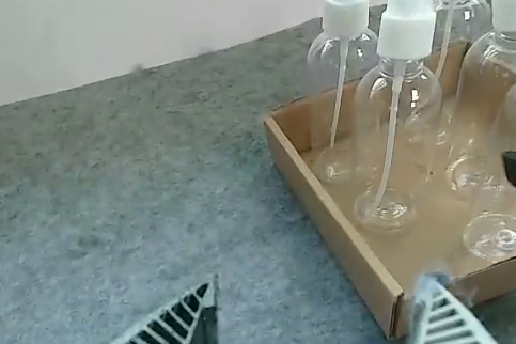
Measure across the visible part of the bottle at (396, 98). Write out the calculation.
True size ≈ 4.0 cm
Edge pixels: (355, 98), (441, 98)
Size in pixels = 441 − 355 = 86 px
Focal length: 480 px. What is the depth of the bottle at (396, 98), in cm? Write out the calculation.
Distance = focal length × true size ÷ size in pixels = 480 × 4.0 ÷ 86 = 22.3 cm
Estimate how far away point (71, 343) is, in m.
0.273
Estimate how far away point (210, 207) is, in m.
0.321
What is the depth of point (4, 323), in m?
0.290
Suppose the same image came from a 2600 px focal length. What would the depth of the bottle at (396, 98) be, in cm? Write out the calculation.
Distance = focal length × true size ÷ size in pixels = 2600 × 4.0 ÷ 86 = 120.9 cm
